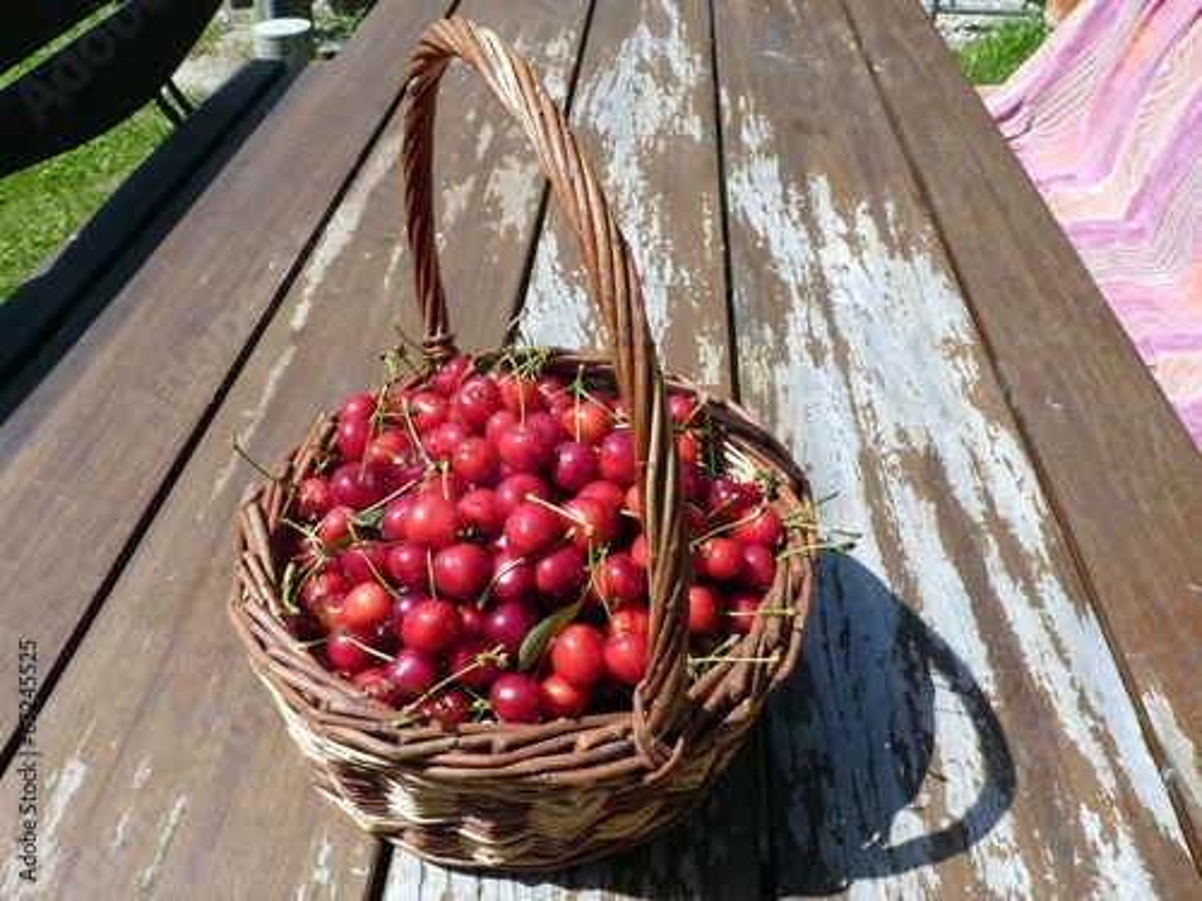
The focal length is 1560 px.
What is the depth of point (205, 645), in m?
0.751
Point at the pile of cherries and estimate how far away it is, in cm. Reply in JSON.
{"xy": [506, 549], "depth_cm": 65.2}
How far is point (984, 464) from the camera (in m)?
0.851
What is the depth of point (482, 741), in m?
0.578
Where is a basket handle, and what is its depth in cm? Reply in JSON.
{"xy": [619, 335], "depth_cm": 55.9}
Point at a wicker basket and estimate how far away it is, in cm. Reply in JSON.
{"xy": [568, 755], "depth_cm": 57.4}
